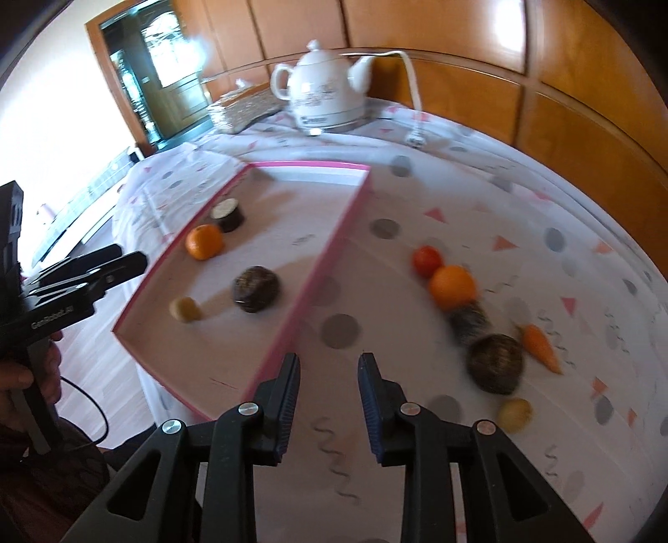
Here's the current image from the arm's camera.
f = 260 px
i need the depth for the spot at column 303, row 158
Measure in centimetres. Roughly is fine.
36 cm or so.

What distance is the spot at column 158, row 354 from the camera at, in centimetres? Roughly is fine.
I'd estimate 21 cm.

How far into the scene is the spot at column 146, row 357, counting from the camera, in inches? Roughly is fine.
About 8 in from the camera.

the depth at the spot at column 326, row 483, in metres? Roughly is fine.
Maybe 0.14 m.

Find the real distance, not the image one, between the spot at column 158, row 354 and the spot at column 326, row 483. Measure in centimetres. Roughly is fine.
My estimate is 19 cm.

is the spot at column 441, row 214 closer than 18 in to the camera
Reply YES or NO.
YES

